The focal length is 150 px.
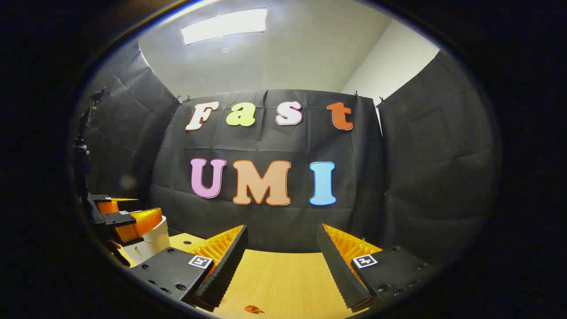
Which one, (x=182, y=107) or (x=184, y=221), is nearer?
(x=184, y=221)

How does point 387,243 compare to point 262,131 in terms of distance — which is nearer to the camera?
point 387,243

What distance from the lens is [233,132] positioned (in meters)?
1.009

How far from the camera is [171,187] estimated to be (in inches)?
34.68

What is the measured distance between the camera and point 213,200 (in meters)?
0.861

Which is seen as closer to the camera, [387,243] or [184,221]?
[387,243]

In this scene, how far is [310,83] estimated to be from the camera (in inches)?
76.09

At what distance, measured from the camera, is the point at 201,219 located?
829mm

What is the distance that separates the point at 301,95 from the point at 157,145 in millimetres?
1410

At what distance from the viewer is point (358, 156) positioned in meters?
0.841

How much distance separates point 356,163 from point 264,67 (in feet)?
6.653

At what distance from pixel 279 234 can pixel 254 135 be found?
2.471ft

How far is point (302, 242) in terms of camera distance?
0.751 metres

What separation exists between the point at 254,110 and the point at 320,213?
99.4 cm

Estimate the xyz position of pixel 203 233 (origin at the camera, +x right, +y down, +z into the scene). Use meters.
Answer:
(-0.514, 0.459, 0.803)

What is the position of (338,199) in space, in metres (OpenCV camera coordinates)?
(0.341, 0.170, 0.788)

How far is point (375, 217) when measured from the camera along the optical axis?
0.732 meters
